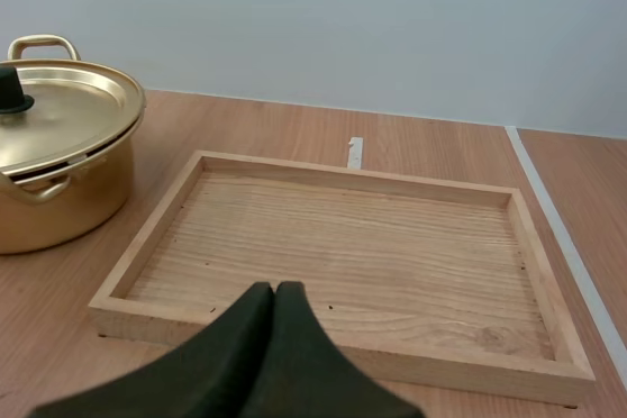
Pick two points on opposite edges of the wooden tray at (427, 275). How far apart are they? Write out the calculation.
Real span: about 25.8 cm
Edges: (134, 239), (563, 300)
Apparent span = sqrt((563 - 134)^2 + (300 - 239)^2) = 433 px
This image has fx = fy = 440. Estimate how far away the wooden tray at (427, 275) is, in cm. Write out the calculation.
Distance = focal length * real span / apparent span = 440 * 25.8 / 433 = 26.2 cm
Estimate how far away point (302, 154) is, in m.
0.40
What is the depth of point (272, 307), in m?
0.10
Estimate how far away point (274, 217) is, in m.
0.32
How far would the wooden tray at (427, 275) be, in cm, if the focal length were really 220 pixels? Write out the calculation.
Distance = focal length * real span / apparent span = 220 * 25.8 / 433 = 13.1 cm
